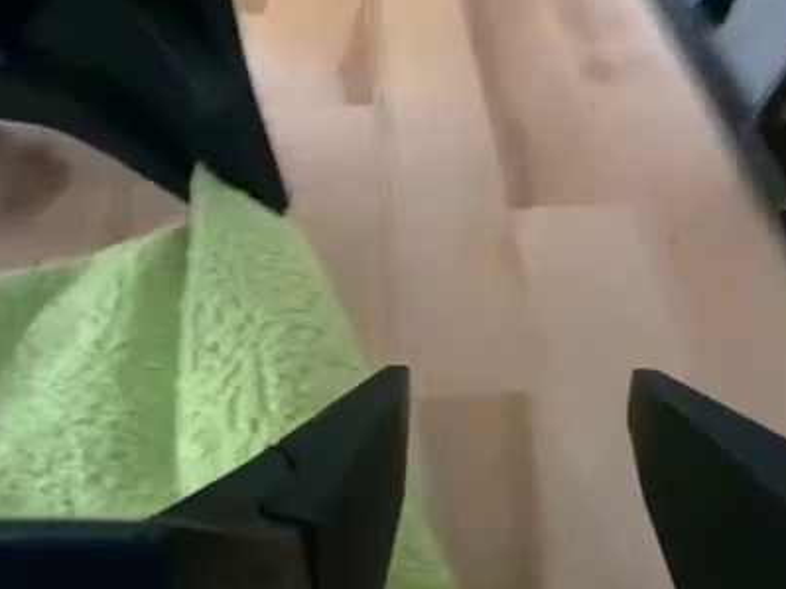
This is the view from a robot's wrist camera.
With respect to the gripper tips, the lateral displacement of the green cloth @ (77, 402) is 10.3 centimetres left.
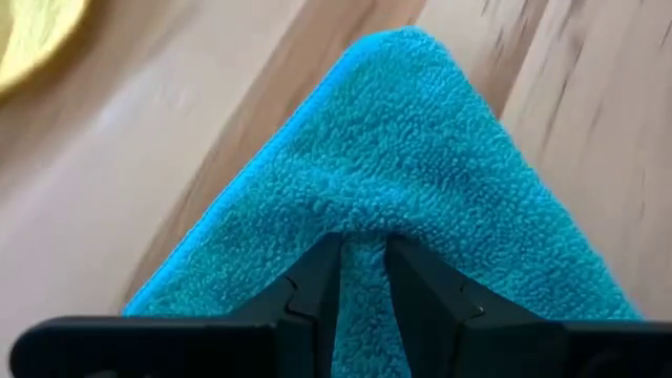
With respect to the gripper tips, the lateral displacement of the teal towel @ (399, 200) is 0.9 centimetres right.
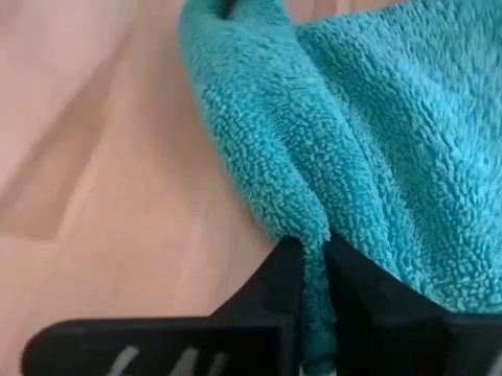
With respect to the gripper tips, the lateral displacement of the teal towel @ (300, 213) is 0.4 centimetres left.
